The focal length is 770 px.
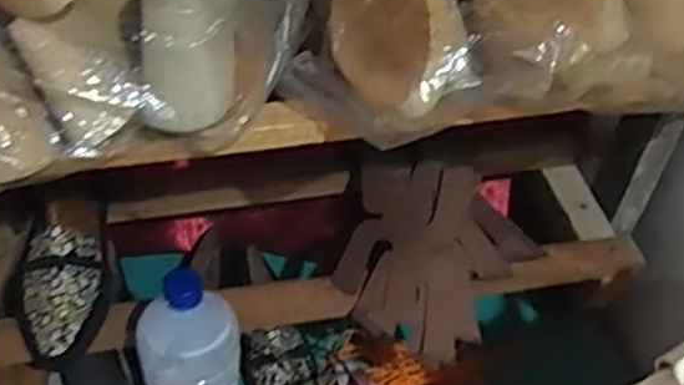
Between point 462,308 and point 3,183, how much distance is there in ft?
1.462

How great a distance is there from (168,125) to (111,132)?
0.038 m

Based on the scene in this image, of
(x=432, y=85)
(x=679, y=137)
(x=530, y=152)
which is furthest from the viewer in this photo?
(x=530, y=152)

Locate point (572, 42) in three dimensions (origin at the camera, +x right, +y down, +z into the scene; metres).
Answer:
(0.138, -0.089, 0.467)

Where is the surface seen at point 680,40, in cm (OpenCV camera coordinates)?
(25.2, -11.3, 58.5)

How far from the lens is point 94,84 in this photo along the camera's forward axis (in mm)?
472

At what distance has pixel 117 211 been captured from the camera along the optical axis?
79.5 cm

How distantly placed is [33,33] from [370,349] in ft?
1.862

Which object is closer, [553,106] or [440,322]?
[553,106]

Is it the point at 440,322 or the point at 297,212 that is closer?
the point at 440,322

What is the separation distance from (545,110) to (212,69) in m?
0.268

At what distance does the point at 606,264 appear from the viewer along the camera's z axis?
2.672ft

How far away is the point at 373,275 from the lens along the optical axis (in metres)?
0.758

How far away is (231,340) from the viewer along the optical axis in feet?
2.089

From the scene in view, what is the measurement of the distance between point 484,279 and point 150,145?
387 mm

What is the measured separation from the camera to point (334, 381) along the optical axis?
2.889ft

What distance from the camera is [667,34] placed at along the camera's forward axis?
23.00 inches

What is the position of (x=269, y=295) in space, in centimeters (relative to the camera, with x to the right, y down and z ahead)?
(-7.1, 10.2, 74.6)

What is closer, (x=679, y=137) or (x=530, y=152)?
(x=679, y=137)

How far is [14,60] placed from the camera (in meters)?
0.462

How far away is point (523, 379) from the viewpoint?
904mm

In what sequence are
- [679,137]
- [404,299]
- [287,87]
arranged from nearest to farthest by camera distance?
1. [287,87]
2. [404,299]
3. [679,137]

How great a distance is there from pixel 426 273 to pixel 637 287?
298mm
